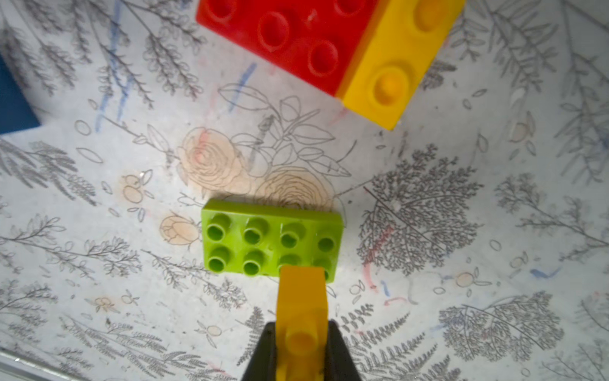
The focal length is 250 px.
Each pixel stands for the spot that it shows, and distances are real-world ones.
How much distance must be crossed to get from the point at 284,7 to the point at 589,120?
0.418 feet

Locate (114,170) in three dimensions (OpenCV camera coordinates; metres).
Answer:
(-0.087, -0.008, 0.114)

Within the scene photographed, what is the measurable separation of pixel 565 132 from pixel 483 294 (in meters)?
0.082

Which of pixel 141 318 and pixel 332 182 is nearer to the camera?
pixel 332 182

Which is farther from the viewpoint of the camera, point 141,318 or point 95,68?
point 141,318

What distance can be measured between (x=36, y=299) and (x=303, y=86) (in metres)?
0.187

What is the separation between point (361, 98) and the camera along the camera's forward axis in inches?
2.59

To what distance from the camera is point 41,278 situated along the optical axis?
13.8cm

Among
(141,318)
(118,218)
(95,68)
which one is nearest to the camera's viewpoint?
(95,68)

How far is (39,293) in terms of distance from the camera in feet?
0.464

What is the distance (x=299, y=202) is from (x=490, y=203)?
0.289ft

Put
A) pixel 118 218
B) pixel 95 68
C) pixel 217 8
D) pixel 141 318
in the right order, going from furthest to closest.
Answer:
pixel 141 318
pixel 118 218
pixel 95 68
pixel 217 8

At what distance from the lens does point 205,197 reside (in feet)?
0.390

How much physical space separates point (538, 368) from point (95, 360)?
0.930 ft

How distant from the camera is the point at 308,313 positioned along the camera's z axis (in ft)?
0.250

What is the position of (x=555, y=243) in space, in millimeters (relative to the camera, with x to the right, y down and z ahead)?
(124, 24, 127)

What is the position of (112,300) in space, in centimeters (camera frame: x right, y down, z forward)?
(-11.0, 5.9, 14.3)

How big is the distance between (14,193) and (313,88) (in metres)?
0.149

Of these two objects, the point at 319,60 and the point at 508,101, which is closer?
the point at 319,60

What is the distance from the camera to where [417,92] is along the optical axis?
10.1 cm

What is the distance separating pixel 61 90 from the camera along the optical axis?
10.1 centimetres

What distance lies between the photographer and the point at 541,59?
97 millimetres

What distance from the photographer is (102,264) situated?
0.134 metres
